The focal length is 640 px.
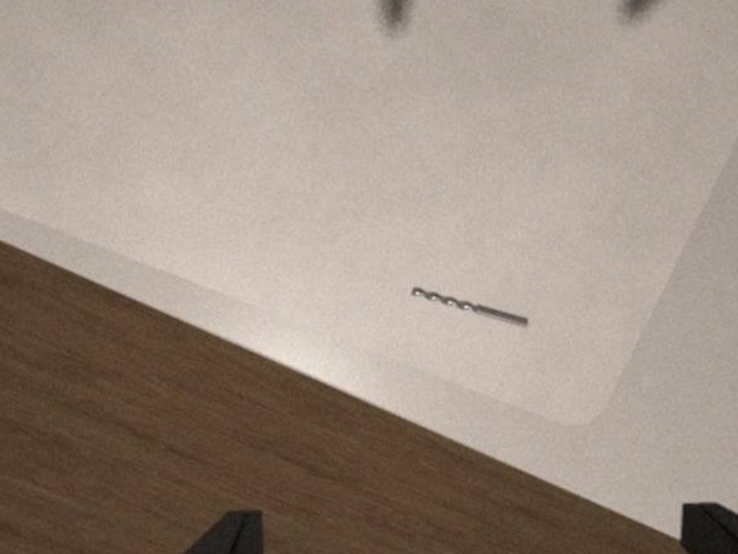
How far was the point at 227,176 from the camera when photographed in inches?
11.24

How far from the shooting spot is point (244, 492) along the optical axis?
1325mm

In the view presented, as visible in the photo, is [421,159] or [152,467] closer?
[421,159]

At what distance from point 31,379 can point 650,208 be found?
128.3 cm

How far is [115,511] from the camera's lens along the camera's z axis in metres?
1.324

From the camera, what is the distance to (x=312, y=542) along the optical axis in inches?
53.12

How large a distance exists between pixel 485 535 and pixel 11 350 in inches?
40.95

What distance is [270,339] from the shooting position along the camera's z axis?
0.982 ft

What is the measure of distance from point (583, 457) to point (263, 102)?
0.226m

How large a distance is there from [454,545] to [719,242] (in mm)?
1215

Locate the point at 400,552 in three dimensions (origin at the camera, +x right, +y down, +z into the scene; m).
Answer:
(0.066, 0.584, 1.359)

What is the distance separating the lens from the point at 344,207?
28.9 centimetres

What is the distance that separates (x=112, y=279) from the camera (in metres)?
0.292

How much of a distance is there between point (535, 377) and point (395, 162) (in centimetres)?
12.2

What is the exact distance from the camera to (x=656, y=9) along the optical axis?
0.279m

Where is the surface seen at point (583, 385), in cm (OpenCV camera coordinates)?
(10.3, 5.2, 30.8)

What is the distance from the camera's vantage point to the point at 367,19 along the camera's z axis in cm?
27.6

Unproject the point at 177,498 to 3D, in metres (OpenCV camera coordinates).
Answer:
(-0.397, 0.459, 1.323)

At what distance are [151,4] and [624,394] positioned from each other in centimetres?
27.8
